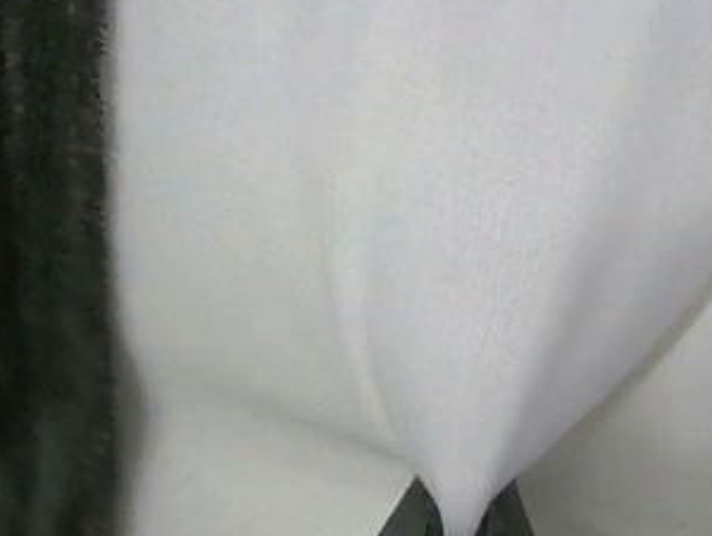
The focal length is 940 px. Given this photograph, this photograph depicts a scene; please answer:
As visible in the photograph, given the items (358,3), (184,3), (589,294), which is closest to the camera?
(589,294)

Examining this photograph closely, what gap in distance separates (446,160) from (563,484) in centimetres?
5.6

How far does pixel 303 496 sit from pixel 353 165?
6.5cm

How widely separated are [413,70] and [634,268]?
4.8 cm

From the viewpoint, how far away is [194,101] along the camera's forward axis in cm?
18.4

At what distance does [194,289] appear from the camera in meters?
0.188

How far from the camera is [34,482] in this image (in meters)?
0.210

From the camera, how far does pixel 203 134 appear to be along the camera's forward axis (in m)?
0.184

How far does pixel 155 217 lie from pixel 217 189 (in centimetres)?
1.6

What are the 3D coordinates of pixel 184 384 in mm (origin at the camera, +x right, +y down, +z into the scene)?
(-34, 24, 194)

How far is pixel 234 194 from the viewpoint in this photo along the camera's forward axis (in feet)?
0.593

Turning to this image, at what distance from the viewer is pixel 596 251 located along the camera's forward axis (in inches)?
5.51

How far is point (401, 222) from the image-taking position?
0.157 metres

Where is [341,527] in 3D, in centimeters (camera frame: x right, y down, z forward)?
(-0.3, 5.0, 17.8)

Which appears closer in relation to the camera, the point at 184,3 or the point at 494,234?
the point at 494,234

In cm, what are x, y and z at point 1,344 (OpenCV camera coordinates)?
(-7.4, 1.7, 21.0)

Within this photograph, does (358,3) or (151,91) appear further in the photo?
(151,91)

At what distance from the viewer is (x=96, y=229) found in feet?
0.652

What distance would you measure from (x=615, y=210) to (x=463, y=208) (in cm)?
2.5

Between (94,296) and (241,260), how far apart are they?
0.125 ft

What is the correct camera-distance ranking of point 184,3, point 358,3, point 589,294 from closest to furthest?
point 589,294 < point 358,3 < point 184,3

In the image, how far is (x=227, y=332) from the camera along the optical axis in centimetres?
18.6
